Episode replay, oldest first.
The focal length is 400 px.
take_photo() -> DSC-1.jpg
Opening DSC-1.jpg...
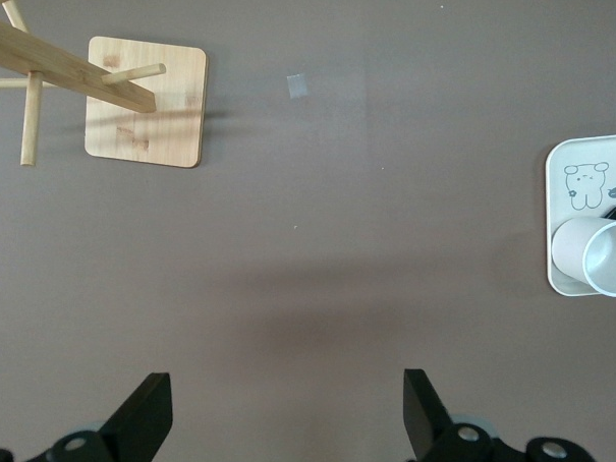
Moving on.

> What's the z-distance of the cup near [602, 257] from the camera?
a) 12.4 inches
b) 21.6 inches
b
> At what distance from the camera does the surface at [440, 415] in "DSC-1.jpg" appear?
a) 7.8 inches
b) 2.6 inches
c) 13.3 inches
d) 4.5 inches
d
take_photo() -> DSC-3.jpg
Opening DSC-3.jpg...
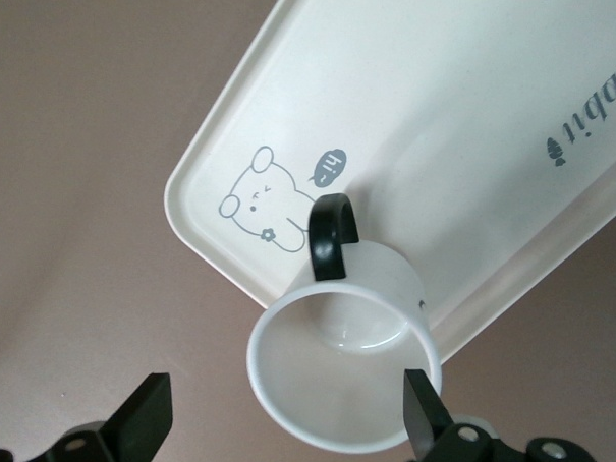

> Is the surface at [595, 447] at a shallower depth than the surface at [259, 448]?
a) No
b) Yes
b
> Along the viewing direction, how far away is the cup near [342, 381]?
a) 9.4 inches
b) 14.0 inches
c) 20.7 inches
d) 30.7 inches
a
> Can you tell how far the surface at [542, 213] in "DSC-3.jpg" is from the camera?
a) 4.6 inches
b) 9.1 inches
b
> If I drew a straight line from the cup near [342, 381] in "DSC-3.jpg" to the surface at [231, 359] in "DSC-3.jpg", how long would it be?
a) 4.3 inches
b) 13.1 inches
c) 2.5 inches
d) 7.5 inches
a
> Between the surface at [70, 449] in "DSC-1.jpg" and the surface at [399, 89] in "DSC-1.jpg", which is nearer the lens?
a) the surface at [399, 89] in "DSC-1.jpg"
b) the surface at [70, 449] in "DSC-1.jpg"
b
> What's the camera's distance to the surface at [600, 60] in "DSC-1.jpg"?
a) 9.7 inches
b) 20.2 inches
b
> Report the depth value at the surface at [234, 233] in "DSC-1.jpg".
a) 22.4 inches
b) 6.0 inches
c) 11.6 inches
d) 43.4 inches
a
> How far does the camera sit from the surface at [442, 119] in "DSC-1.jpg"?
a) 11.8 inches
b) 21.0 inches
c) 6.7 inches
b
